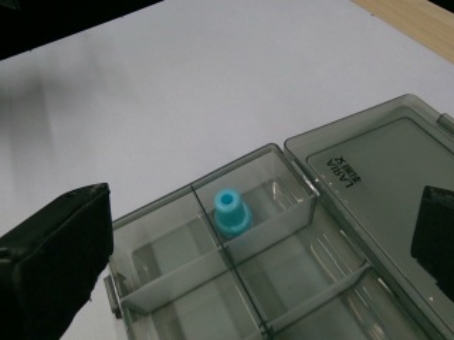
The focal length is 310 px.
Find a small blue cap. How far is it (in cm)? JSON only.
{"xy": [231, 211], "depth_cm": 19.5}
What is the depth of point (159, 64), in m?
0.355
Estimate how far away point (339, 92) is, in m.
0.290
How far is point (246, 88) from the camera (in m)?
0.311
